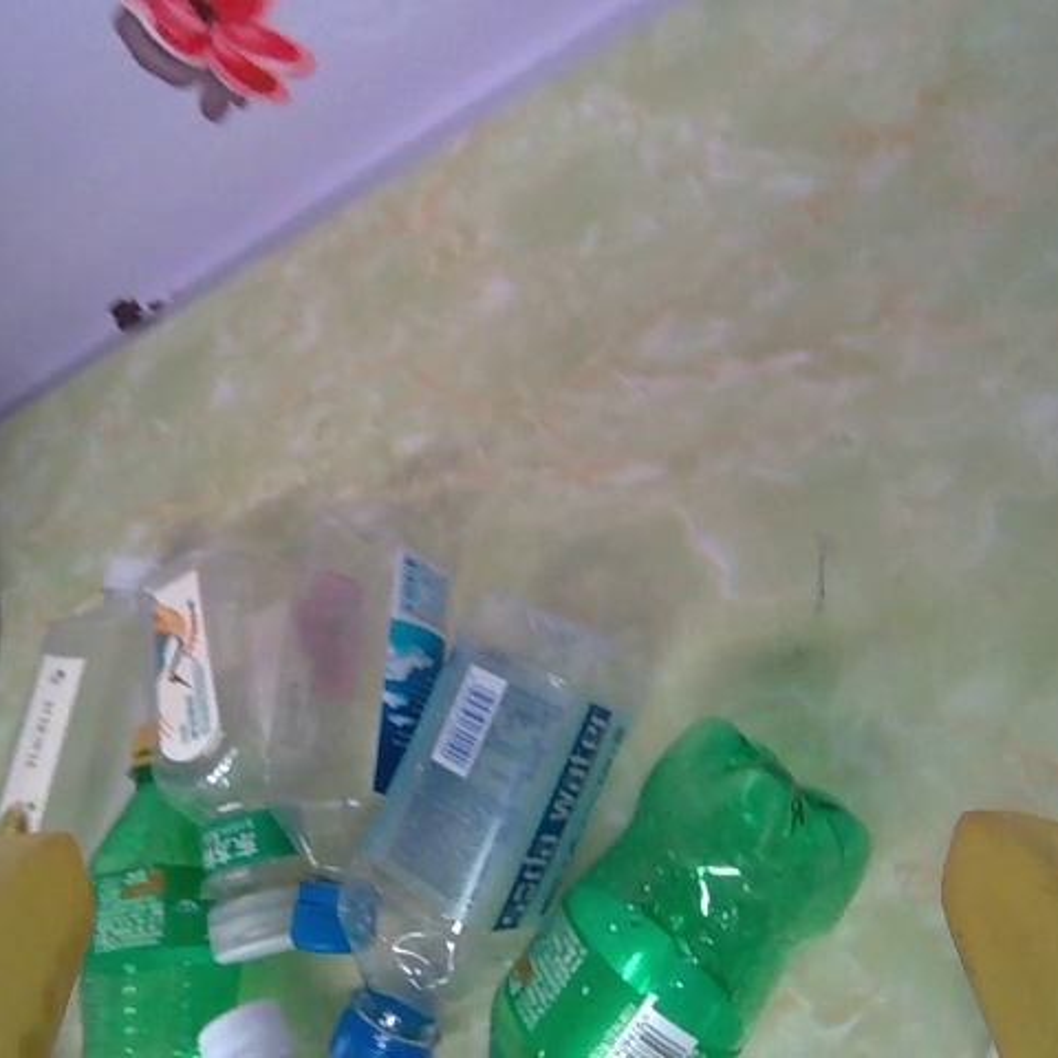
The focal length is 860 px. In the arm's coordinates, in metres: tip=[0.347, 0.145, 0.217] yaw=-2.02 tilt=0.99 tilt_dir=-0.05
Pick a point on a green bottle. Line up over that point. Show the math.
Green bottle: pixel (155, 986)
Spot straight below the gripper: (850, 903)
Gap right in the image ≈ -0.242 m
Gap up in the image ≈ -0.020 m
Image right, in the arm's axes = (cos(yaw), sin(yaw)) = (cos(-2.02), sin(-2.02)) = (-0.434, -0.901)
Image up, in the arm's axes = (-sin(yaw), cos(yaw)) = (0.901, -0.434)
Move = gap right × image right + gap up × image up = -0.242 × (-0.434, -0.901) + (-0.020) × (0.901, -0.434) = (0.087, 0.227) m
Target = tip + move = (0.347, 0.145) + (0.087, 0.227) = (0.434, 0.372) m
Length of the move = √(0.087² + 0.227²) = 0.243 m
Already lined up (within 0.02 m)? 0.243 ≥ 0.02, so no
